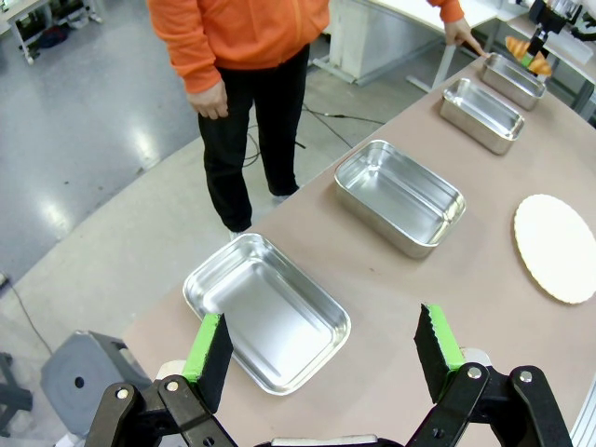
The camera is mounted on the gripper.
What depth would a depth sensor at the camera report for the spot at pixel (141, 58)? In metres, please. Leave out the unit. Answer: 2.37
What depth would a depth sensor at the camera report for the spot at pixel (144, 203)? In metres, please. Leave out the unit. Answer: 1.59
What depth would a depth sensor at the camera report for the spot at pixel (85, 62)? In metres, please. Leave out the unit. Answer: 2.41
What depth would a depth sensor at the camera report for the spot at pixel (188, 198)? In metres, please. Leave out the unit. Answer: 1.61
